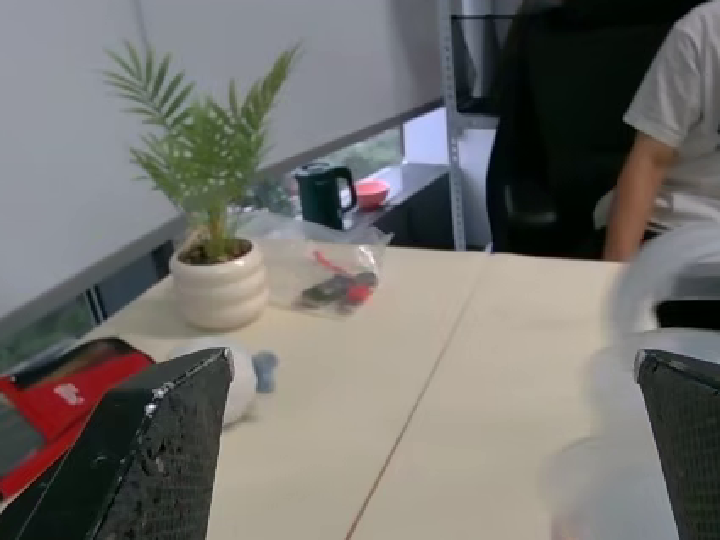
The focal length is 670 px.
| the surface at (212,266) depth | 65.5 cm. |
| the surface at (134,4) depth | 96.2 cm. |
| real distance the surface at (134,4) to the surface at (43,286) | 41.6 cm. |
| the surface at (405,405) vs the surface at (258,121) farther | The surface at (258,121). |
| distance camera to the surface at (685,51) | 109.8 cm. |
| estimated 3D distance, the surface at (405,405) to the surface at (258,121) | 30.7 cm. |
